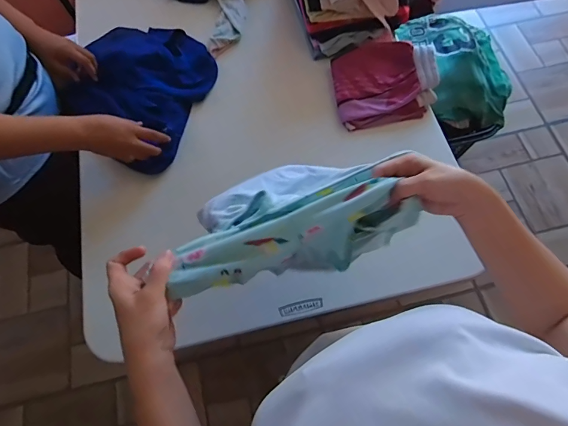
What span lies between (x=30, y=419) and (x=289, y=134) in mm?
1291

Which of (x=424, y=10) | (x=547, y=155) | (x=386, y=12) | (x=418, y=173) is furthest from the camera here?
(x=547, y=155)

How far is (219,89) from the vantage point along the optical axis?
2.454 feet

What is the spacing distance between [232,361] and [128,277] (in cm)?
102.6

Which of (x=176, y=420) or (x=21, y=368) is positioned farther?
(x=21, y=368)

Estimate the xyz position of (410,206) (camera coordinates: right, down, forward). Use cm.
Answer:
(13.1, -0.7, 37.9)

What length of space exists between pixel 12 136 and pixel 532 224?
170.6 centimetres

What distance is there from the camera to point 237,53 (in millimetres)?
805

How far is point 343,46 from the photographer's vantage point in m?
0.816

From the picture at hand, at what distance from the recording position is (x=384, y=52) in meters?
0.790

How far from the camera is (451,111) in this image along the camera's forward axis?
1.084m

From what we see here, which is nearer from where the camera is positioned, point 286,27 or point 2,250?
point 286,27

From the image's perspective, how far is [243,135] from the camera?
72.3 cm

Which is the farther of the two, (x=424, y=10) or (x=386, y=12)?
(x=424, y=10)

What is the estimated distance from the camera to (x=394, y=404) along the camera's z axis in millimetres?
242

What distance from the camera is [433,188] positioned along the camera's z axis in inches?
14.79

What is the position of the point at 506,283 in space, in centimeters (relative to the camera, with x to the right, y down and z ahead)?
(24.9, 7.9, 40.8)

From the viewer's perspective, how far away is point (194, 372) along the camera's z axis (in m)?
1.247

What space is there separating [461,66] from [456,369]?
103.8 cm

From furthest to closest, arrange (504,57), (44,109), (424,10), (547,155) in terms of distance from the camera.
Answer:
(504,57) → (547,155) → (424,10) → (44,109)

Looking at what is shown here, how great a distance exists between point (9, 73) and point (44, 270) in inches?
39.49

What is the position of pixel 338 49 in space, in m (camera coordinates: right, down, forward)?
(0.122, -0.368, 0.816)

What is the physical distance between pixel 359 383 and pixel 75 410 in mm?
1346
